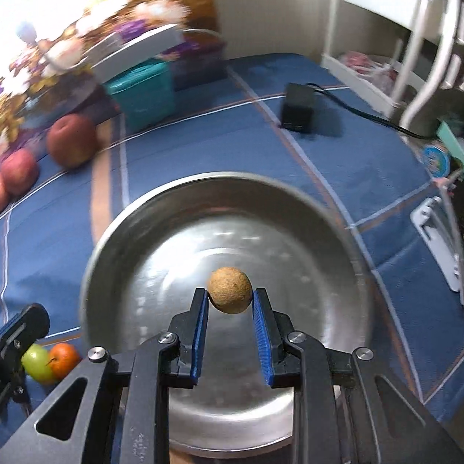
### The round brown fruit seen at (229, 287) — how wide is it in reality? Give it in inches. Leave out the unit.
0.9

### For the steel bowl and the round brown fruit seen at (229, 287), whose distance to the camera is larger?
steel bowl

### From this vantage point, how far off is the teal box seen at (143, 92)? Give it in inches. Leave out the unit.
8.9

